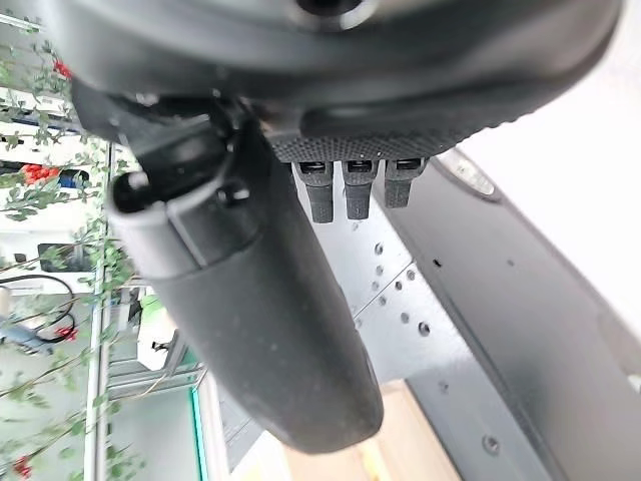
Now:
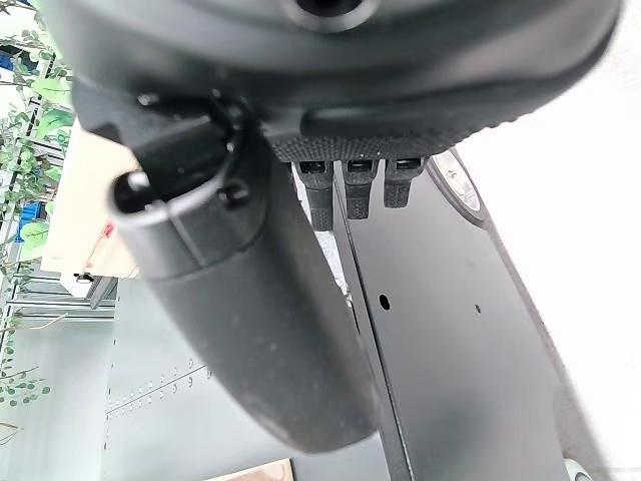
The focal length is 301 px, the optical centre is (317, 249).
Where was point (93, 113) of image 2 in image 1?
on the gripper
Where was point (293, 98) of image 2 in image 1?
on the gripper
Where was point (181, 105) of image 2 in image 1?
on the gripper
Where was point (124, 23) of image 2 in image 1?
on the gripper
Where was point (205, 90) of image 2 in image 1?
on the gripper
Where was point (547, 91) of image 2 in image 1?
on the gripper
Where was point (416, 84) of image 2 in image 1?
on the gripper
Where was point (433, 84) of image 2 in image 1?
on the gripper
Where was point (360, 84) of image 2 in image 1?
on the gripper
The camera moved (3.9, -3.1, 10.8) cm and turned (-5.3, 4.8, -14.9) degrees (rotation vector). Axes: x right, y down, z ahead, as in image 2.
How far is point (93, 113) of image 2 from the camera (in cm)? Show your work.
Same point in image 1: it moves with the camera, so can't triangulate
Depth by eye ≈ 5.1 cm
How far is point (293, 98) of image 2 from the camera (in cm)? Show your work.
Same point in image 1: it moves with the camera, so can't triangulate
Depth by eye ≈ 5.2 cm
